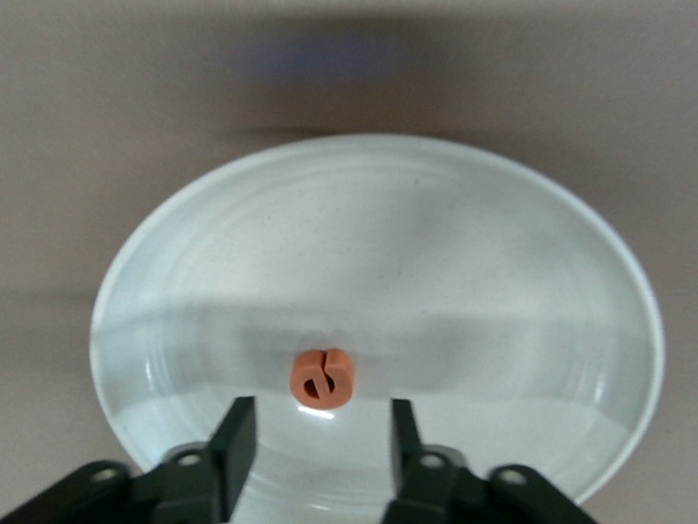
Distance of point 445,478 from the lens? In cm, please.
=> 10.9 cm
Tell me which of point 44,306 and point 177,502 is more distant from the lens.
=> point 44,306
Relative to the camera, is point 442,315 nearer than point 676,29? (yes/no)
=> no
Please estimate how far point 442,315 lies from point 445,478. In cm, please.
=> 6.7 cm
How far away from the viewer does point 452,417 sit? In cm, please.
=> 19.0 cm
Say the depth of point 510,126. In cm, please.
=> 13.5 cm
